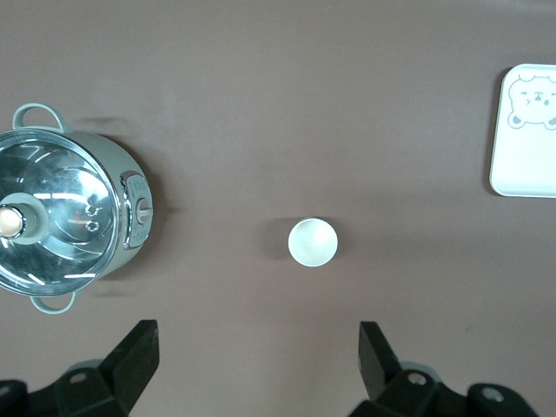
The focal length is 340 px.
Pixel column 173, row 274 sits 63 cm from the camera.
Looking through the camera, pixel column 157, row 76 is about 58 cm away.
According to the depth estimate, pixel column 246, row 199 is 61 cm from the camera.
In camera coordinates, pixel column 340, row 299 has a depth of 63 cm.
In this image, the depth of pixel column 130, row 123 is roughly 59 cm.
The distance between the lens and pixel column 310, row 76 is 58 cm.
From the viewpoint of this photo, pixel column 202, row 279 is 63 cm away.
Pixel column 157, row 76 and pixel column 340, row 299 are 51 cm apart.
